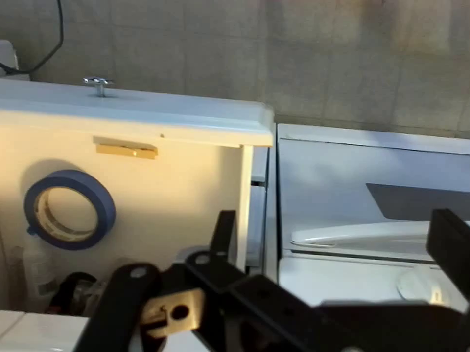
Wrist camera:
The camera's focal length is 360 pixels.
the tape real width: 10.9 centimeters
